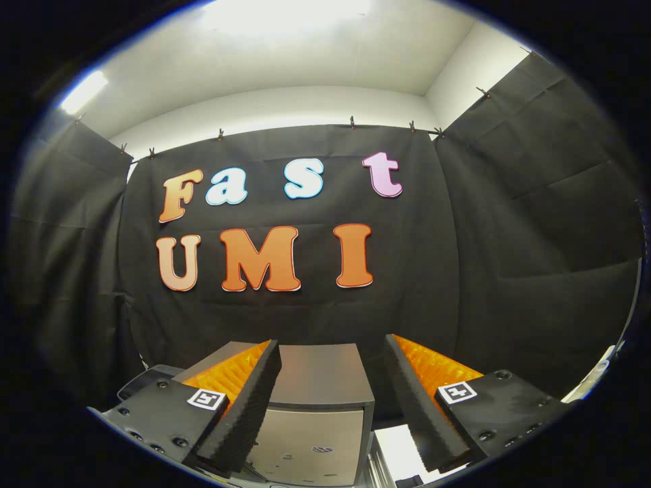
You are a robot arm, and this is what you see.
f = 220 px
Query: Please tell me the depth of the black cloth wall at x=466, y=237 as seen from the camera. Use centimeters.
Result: 95.2 cm
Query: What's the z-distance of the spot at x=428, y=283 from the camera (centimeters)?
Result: 92.8 cm
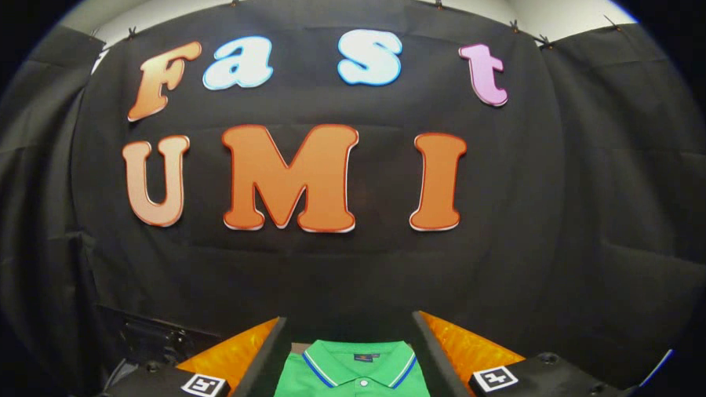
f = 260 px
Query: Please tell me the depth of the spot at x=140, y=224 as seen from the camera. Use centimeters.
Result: 68.7 cm
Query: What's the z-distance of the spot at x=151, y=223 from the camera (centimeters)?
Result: 68.8 cm
